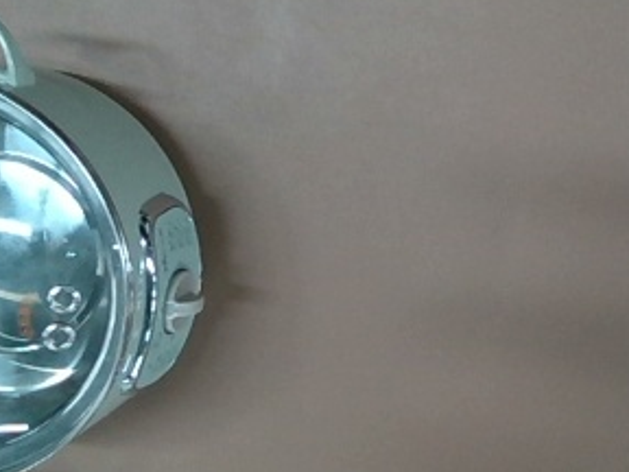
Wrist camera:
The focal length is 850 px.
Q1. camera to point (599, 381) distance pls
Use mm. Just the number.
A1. 588

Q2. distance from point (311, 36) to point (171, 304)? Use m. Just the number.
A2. 0.206

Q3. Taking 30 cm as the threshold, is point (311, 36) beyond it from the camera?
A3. yep

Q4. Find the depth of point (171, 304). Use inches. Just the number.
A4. 20.7

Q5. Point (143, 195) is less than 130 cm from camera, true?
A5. yep

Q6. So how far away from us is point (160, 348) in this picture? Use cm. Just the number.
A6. 53.9

